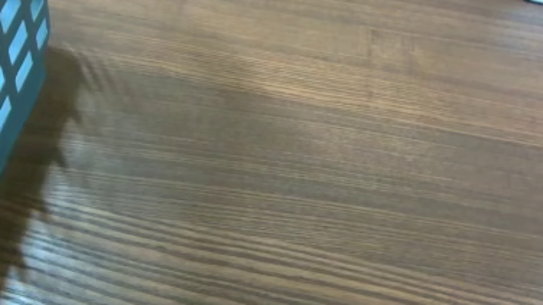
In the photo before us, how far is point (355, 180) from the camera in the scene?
32.4 centimetres

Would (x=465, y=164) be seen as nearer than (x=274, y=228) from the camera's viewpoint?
No

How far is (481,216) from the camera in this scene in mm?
325

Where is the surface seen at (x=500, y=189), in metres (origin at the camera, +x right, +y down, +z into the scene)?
(0.161, 0.026, 0.341)

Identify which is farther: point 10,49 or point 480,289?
point 480,289

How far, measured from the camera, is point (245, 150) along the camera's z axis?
32.4cm

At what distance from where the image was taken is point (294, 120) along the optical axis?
1.140 feet

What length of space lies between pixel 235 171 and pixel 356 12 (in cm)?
21.0

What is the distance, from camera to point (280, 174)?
317mm

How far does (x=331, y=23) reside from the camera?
41.9 cm

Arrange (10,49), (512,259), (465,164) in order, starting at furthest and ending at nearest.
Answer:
(465,164)
(512,259)
(10,49)

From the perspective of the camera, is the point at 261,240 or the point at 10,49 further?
the point at 261,240

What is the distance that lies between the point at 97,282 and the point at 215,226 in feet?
0.25

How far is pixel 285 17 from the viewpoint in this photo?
0.41 m

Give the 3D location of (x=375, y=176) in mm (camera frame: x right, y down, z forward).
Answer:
(71, 17, 330)

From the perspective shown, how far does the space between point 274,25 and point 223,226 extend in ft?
0.65

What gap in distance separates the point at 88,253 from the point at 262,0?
269 millimetres

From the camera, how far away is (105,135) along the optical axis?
311mm

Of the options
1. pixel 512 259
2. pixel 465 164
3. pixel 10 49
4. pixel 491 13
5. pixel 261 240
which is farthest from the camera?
pixel 491 13

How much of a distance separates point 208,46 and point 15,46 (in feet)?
0.52

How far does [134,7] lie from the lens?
0.39 meters

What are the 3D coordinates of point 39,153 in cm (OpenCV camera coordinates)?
(-15.2, 0.0, 29.4)

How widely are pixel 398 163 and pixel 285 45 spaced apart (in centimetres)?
13.5
